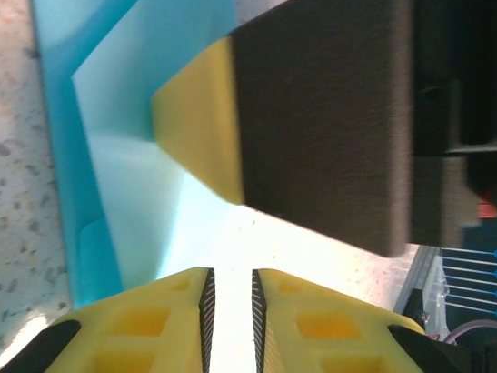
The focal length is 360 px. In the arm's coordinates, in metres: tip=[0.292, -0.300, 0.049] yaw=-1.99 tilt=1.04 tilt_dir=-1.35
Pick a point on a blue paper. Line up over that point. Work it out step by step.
Blue paper: pixel (185, 11)
Where the gripper would land: (137, 262)
Error right in the picture ≈ 0.020 m
Error up in the picture ≈ 0.093 m
Picture right, in the arm's axes = (cos(yaw), sin(yaw)) = (cos(-1.99), sin(-1.99)) = (-0.407, -0.913)
Picture up, in the arm's axes = (-sin(yaw), cos(yaw)) = (0.913, -0.407)
Move = error right × picture right + error up × picture up = 0.020 × (-0.407, -0.913) + 0.093 × (0.913, -0.407) = (0.077, -0.056) m
Target = tip + move = (0.292, -0.300) + (0.077, -0.056) = (0.369, -0.356) m
Length of the move = √(0.077² + (-0.056)²) = 0.095 m
Already lined up (within 0.02 m)? 0.095 ≥ 0.02, so no
